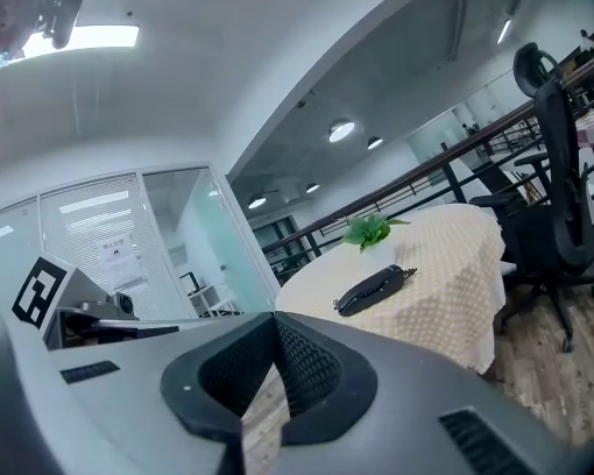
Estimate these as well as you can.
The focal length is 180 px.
(1) What's the z-distance of the surface at x=270, y=99 from the camera, in meters? Return JSON.
Solution: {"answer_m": 1.48}
(2) Find the telephone. Give the pixel, then the depth in meters. Return JSON.
Solution: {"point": [372, 289], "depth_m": 0.42}
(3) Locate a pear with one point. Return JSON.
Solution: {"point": null}
(4) how far away is the surface at x=237, y=255 from the camera in this shot
Measure in meters. Return JSON.
Solution: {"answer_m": 2.31}
